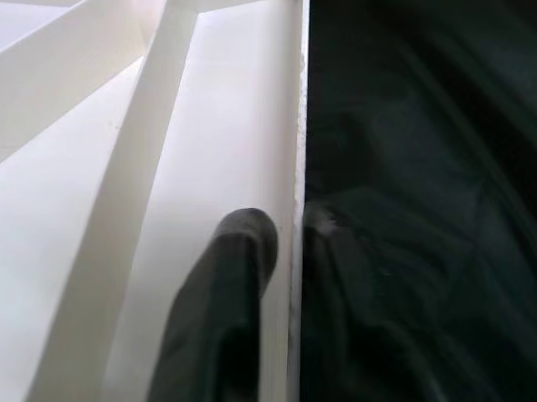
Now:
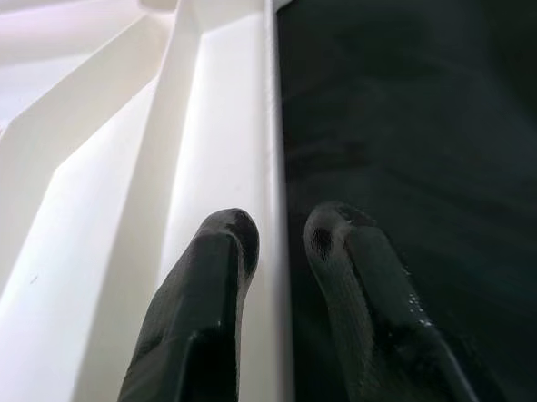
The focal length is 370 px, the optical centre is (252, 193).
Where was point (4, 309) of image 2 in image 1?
out of view
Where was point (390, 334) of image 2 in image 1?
on the gripper
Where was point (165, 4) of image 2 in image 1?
out of view
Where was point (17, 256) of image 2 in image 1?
out of view
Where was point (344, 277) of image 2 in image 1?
on the gripper
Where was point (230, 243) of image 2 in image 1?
on the gripper
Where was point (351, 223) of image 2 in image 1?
on the gripper
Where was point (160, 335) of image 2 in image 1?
on the gripper
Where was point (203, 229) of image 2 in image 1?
on the gripper
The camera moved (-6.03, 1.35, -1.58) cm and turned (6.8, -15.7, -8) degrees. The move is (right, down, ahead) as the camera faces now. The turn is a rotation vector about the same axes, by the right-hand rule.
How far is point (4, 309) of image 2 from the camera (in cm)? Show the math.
Same point in image 1: out of view, so can't triangulate
Estimated depth ≈ 13.2 cm
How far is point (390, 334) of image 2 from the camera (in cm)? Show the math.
Same point in image 1: it moves with the camera, so can't triangulate
Estimated depth ≈ 5.8 cm
